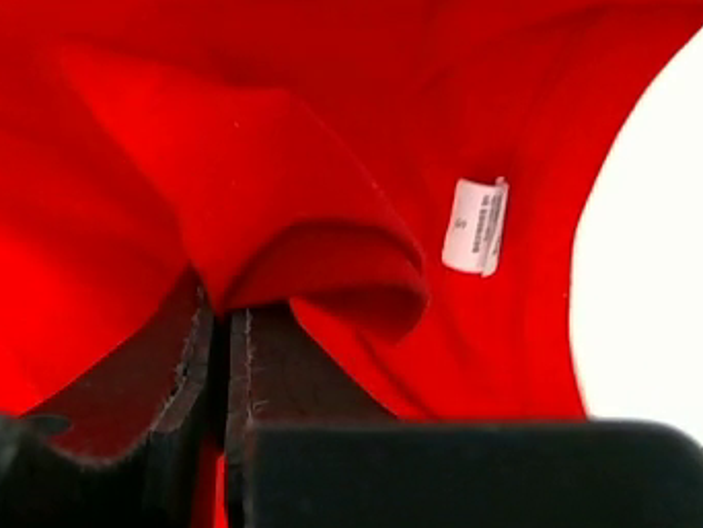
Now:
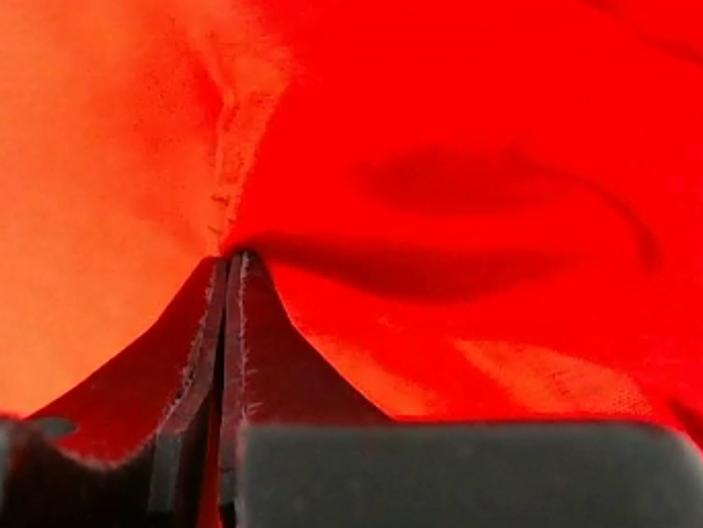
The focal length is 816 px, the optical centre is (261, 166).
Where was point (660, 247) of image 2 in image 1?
[395, 348]
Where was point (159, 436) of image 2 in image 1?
on the gripper
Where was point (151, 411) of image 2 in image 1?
on the gripper
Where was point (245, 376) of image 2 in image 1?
on the gripper
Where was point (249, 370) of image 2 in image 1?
on the gripper
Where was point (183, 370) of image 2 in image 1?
on the gripper
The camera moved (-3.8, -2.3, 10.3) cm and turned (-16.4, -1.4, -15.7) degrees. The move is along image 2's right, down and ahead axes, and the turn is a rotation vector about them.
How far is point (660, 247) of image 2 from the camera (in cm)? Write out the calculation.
Match in image 1: (395, 348)
Lens distortion: small
Corrected for the turn = (395, 348) rotated by (16.4, 1.4, 15.7) degrees = (390, 146)
Shift in x = 390 − 660 = -270 px
Pixels from centre = 390 − 261 = 129 px
Depth = (focal length × move right − pixels from centre × move ahead) / shift = (816 × (-3.8) − 129 × 10.3) / (-270) = (-3100.8 − 1328.7) / (-270) = -4429.5 / (-270) = 16.4 cm
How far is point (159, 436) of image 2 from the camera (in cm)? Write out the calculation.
Match in image 1: it moves with the camera, so can't triangulate
Depth by eye ≈ 7.0 cm
